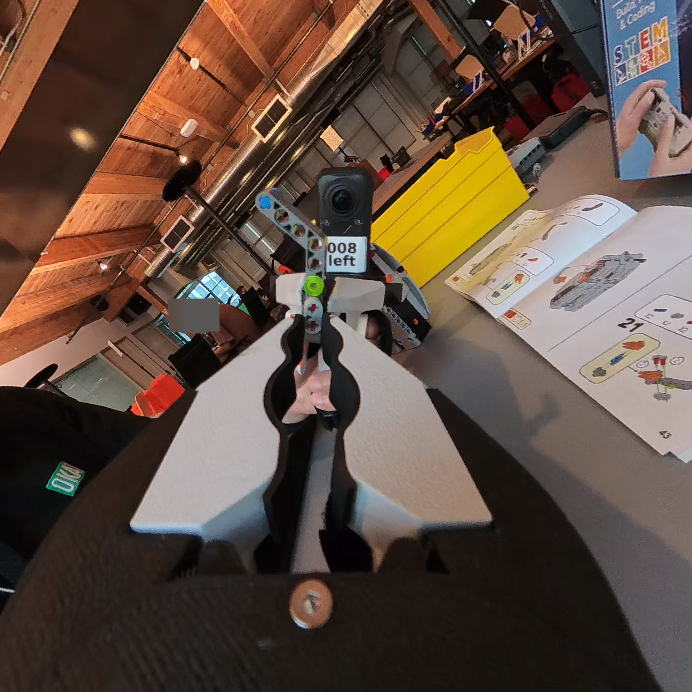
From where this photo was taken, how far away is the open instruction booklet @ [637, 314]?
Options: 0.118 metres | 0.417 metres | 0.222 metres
0.222 metres
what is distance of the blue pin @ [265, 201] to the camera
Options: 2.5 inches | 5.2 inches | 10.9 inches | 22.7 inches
5.2 inches
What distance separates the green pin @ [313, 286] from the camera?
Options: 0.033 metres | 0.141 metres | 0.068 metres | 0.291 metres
0.141 metres
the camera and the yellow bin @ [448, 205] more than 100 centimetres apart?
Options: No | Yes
No
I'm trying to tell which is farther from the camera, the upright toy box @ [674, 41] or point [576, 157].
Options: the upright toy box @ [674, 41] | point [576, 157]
point [576, 157]
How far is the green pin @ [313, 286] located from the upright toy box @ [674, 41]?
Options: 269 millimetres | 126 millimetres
269 millimetres
